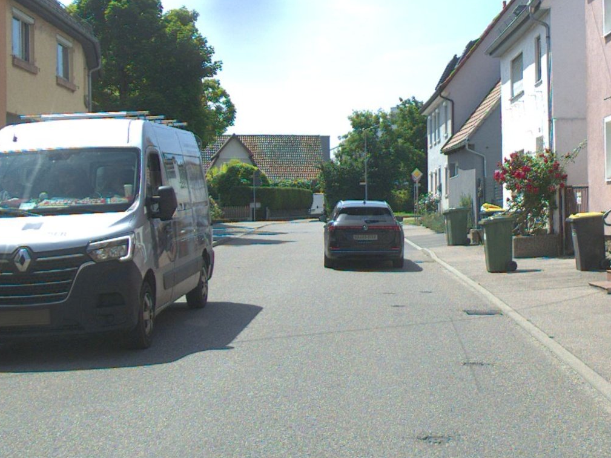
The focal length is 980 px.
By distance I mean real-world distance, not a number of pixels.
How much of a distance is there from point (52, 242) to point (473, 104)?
34.4m

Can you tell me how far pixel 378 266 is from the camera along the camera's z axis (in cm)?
2251

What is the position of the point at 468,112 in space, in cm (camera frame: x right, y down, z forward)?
(720, -494, 4278)

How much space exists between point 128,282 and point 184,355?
1.00m

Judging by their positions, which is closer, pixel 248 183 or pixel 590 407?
pixel 590 407

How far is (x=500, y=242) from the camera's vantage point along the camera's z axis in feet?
63.0

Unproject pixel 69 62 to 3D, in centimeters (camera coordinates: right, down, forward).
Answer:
(-679, -464, 2922)

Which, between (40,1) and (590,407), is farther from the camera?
(40,1)

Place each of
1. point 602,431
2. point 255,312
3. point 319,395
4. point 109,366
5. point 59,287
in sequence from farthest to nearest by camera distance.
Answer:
point 255,312
point 59,287
point 109,366
point 319,395
point 602,431

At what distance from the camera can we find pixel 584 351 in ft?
31.5

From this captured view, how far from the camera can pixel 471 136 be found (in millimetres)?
35442

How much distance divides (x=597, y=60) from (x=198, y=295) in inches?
375

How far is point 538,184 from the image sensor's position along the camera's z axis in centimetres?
2259

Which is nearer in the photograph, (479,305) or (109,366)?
(109,366)

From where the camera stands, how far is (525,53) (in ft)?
84.9

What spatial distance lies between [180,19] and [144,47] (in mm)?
2662

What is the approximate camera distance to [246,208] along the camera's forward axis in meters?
65.0

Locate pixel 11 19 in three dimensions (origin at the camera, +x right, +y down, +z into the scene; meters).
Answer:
(-6.92, -4.74, 23.99)

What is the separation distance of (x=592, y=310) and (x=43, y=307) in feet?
22.6

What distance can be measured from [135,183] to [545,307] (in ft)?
18.7

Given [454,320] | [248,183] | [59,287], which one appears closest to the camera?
[59,287]

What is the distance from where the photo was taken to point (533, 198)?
74.8 ft

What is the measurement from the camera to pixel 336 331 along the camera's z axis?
450 inches
